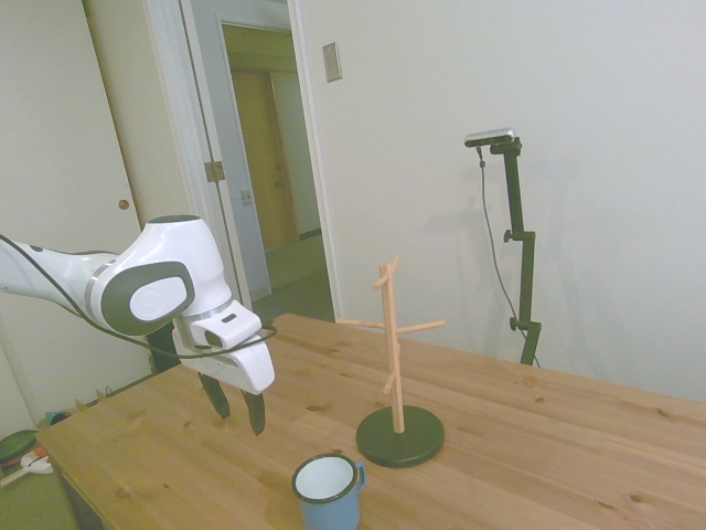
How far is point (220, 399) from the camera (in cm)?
71.8
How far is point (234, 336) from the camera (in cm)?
58.0
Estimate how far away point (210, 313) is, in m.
0.60
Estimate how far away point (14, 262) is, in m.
0.51
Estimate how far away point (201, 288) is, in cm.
58.8
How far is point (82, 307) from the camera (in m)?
0.55
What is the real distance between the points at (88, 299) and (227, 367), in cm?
20.1
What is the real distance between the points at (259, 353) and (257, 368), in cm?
1.9
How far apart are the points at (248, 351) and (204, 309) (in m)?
0.08
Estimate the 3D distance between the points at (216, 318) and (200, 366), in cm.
12.2
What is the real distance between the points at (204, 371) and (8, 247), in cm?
30.4
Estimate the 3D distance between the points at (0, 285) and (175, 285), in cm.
19.1
